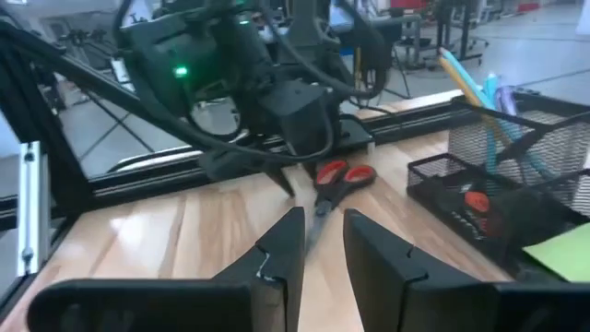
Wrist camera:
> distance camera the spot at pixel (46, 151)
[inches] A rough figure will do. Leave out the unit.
14
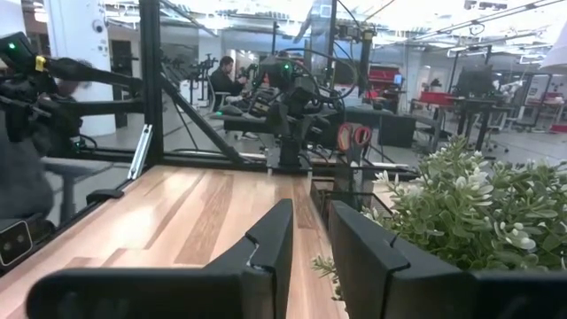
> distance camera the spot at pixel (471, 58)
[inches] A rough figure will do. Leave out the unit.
155
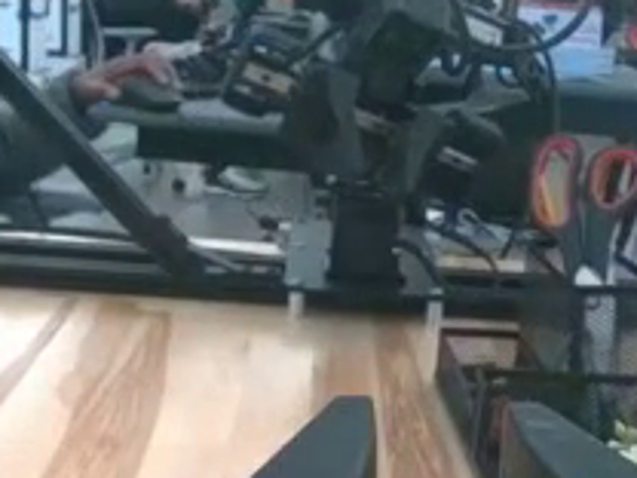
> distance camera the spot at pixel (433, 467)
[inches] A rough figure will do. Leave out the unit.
21
